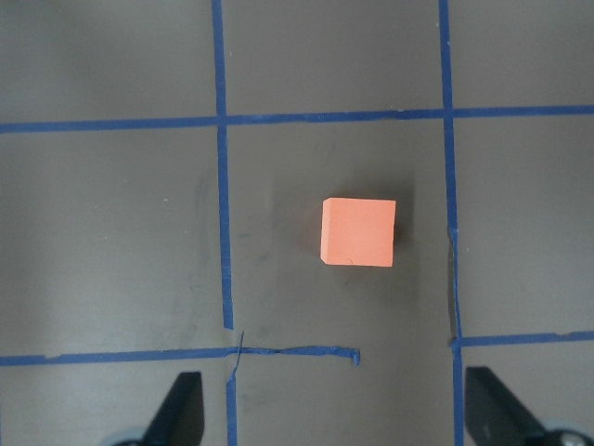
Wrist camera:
offset from gripper axis to the orange block (centimeters): 3.9 right, 3.2 up
fingers to the orange block forward along the gripper's pointing direction (centimeters): 23.0
